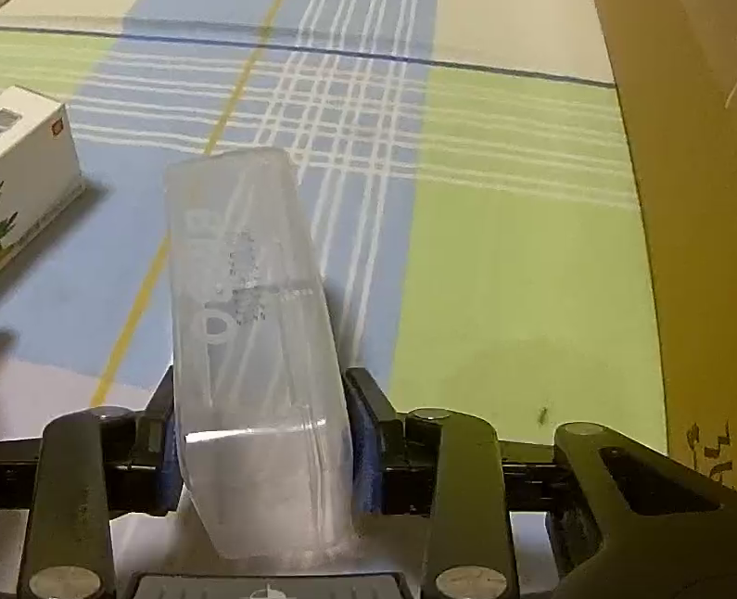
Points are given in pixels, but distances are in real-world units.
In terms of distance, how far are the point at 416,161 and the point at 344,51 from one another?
0.073 meters

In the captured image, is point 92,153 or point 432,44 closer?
point 92,153

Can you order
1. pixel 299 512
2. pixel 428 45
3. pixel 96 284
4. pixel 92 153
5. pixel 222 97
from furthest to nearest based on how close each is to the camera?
pixel 428 45 > pixel 222 97 > pixel 92 153 > pixel 96 284 > pixel 299 512

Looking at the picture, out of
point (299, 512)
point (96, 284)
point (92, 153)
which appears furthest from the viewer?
point (92, 153)

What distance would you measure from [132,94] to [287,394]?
19.7cm

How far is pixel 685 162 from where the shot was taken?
0.613ft

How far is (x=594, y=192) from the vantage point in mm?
239

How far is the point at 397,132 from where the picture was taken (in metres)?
0.252

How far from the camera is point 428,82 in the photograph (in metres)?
0.272

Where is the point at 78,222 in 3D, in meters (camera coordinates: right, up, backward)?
(-0.095, 0.025, -0.215)

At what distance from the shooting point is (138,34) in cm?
28.4

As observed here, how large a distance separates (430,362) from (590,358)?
0.047 m

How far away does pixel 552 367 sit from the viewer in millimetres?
193

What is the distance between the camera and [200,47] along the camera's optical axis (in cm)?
27.9

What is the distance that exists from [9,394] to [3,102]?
9.3 cm

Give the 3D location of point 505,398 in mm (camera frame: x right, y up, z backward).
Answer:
(38, -27, -186)

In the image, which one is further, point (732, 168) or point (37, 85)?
point (37, 85)

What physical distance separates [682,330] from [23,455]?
164 millimetres

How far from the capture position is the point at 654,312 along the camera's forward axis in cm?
20.6

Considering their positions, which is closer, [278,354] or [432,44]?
[278,354]

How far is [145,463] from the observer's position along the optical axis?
0.304ft

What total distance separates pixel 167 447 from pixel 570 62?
25.6 cm

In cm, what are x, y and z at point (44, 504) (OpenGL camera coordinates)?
(-3.5, -2.4, -7.0)
